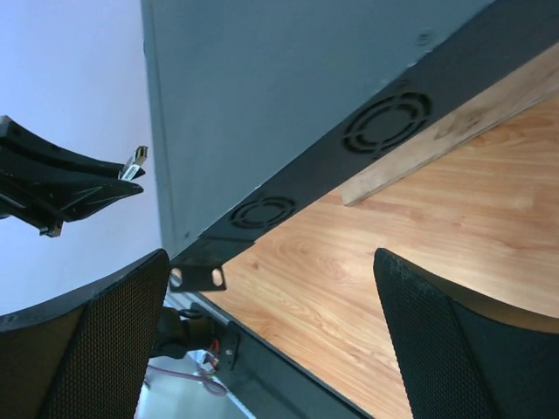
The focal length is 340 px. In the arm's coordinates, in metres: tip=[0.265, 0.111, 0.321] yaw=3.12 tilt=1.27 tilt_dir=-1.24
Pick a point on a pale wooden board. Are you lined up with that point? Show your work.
Pale wooden board: at (534, 82)
Going straight down, the gripper lands at: (493, 276)
Offset right in the image ~ 0.068 m
Offset up in the image ~ 0.190 m
Image right, in the arm's axes = (cos(yaw), sin(yaw)) = (cos(3.12), sin(3.12)) = (-1.000, 0.022)
Image up, in the arm's axes = (-sin(yaw), cos(yaw)) = (-0.022, -1.000)
Move = offset right * image right + offset up * image up = 0.068 * (-1.000, 0.022) + 0.190 * (-0.022, -1.000) = (-0.072, -0.189) m
Goal = tip + move = (0.265, 0.111) + (-0.072, -0.189) = (0.193, -0.078) m
Length of the move = sqrt((-0.072)**2 + (-0.189)**2) = 0.202 m
Lined up (within 0.02 m)? 0.202 >= 0.02, so no
